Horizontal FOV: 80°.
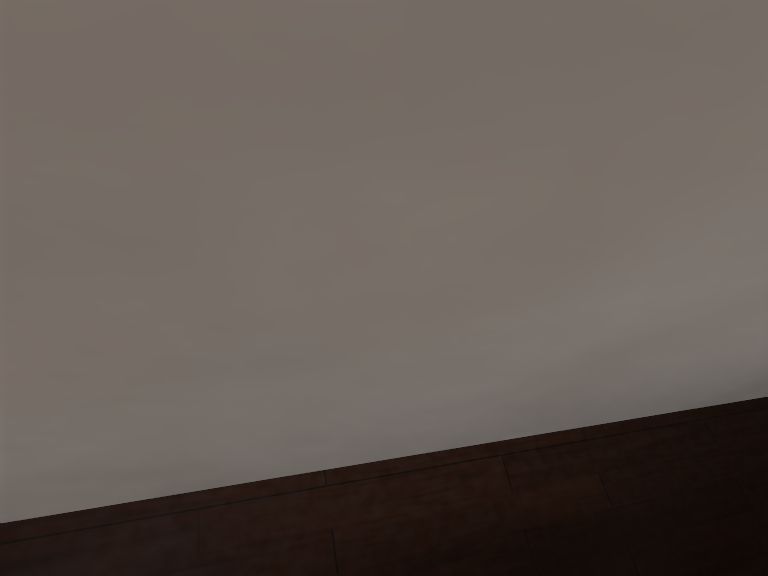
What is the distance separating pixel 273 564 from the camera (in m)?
1.290

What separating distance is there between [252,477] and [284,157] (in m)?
0.493

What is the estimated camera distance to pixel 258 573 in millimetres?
1270

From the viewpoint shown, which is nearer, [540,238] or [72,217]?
[72,217]

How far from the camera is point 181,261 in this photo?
151 millimetres

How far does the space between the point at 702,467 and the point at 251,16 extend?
7.543 feet

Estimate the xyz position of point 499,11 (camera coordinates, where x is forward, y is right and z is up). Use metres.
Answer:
(0.098, 0.024, 0.059)

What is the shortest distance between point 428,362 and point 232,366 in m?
0.120

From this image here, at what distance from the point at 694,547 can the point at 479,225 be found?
6.765ft

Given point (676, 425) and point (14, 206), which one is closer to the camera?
point (14, 206)

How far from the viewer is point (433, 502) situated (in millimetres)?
1489

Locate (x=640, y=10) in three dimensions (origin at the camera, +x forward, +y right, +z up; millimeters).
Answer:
(104, 58, 63)

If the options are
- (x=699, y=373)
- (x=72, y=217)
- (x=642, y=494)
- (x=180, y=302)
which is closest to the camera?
(x=72, y=217)

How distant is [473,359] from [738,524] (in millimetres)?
2103

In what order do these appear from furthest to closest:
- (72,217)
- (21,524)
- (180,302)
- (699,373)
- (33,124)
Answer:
(21,524), (699,373), (180,302), (72,217), (33,124)

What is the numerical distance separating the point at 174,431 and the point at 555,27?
31.8cm

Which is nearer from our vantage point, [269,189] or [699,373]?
[269,189]

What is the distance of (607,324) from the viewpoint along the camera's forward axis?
29.6 centimetres

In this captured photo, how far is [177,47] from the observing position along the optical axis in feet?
0.298

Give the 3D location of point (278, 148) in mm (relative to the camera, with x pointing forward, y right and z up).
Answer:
(118, -27, 36)

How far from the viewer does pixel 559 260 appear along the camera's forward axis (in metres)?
0.204

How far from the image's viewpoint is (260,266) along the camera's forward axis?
16.2 centimetres

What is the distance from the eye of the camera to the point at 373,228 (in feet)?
0.512
